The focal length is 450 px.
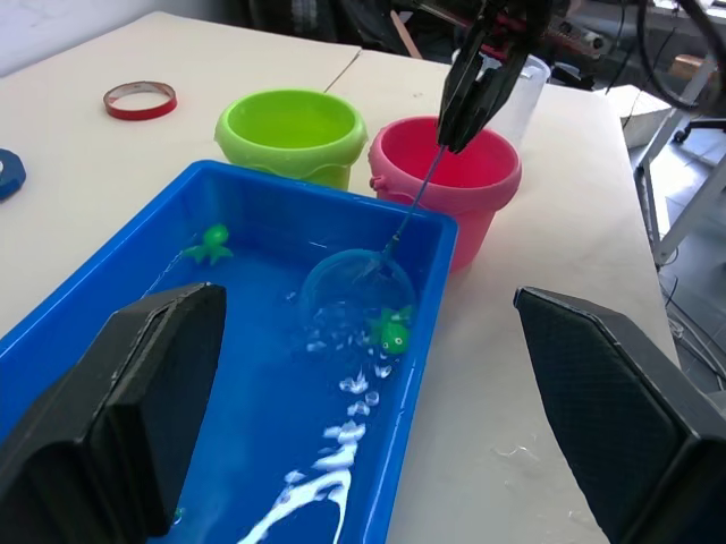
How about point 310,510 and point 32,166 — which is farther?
point 32,166

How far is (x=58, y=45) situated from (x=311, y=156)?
2.076 feet

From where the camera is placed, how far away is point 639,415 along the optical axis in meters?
0.061

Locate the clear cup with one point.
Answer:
(529,98)

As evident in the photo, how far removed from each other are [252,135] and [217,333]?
1.089 ft

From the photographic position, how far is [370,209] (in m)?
0.294

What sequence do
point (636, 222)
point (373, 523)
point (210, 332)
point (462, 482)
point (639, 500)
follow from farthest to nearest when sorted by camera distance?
1. point (636, 222)
2. point (462, 482)
3. point (373, 523)
4. point (210, 332)
5. point (639, 500)

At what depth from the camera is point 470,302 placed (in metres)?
0.339

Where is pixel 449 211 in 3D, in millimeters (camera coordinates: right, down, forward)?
(61, -42, 300)

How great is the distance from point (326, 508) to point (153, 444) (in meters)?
0.185

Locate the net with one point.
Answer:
(347, 279)

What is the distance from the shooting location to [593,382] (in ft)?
0.232

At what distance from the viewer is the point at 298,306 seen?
0.307 m

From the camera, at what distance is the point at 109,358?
0.062 meters

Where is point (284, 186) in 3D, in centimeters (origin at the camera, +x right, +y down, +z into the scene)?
(-5.2, -6.0, 30.7)

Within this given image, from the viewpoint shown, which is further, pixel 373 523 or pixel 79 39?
pixel 79 39

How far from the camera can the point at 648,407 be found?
0.197 ft

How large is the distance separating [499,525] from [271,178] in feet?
0.828

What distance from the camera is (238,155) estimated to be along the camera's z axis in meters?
0.323
